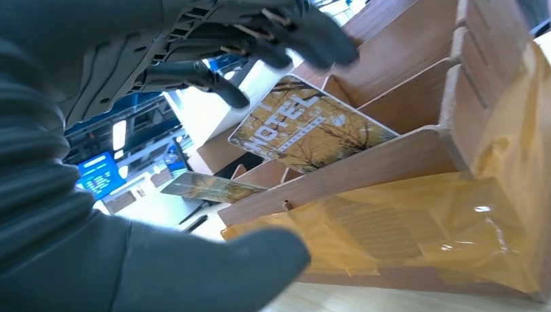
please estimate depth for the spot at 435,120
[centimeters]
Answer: About 12.5 centimeters.
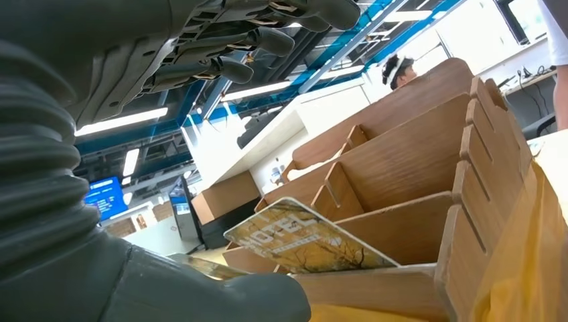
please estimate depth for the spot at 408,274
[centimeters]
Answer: About 9.5 centimeters.
